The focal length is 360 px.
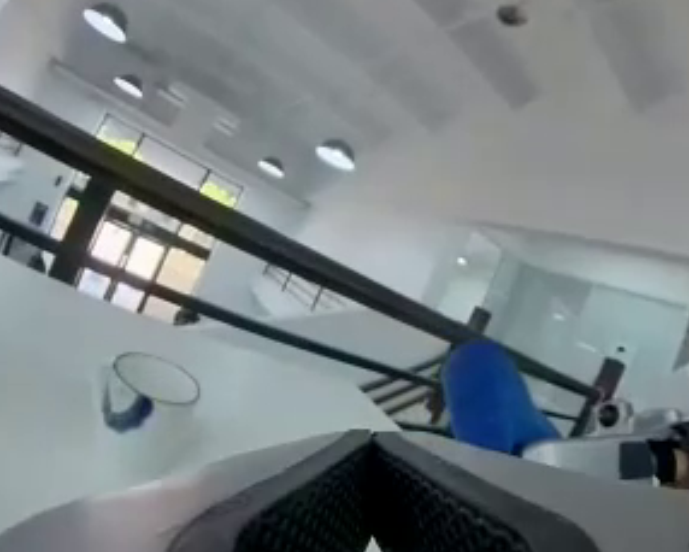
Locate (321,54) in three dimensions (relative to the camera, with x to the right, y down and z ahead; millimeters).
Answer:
(-333, -2959, 4365)

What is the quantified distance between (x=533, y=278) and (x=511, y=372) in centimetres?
541.5

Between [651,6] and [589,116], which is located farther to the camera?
[589,116]

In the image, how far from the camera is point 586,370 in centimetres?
404.3

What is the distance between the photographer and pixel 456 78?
150.52 inches

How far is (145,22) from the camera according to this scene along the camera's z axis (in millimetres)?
4478

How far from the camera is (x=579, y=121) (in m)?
3.080

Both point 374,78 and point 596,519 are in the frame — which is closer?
point 596,519

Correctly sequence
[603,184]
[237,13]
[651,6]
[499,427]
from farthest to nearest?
[237,13], [603,184], [651,6], [499,427]

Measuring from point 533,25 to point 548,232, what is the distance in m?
1.953

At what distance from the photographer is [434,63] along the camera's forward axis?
376.8 cm

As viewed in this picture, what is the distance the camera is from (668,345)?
333.5cm

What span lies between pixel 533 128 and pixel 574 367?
3.050m

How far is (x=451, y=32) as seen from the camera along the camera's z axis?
10.251ft

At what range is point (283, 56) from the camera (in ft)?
15.281

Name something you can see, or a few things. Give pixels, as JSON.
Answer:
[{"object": "mug", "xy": [140, 394]}]

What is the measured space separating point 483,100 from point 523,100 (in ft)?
1.744

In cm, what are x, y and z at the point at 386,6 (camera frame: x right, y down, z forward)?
(41.5, -282.7, 322.5)
